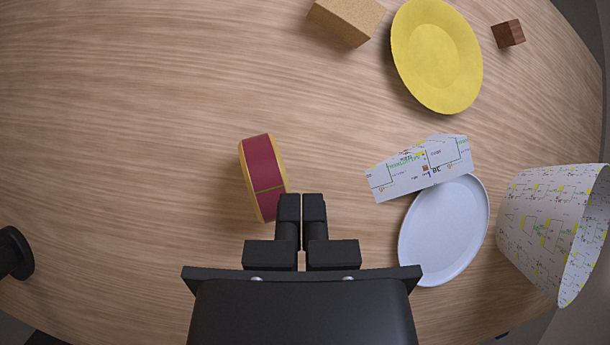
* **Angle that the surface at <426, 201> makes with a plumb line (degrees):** 89
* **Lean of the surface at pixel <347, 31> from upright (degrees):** 0
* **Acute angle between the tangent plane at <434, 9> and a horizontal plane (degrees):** 26
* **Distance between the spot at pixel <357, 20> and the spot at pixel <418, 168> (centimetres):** 18.7
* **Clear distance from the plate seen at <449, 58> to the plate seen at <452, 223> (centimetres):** 8.0
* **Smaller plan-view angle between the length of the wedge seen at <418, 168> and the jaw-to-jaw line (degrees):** 24
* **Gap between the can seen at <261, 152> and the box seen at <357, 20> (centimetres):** 14.3
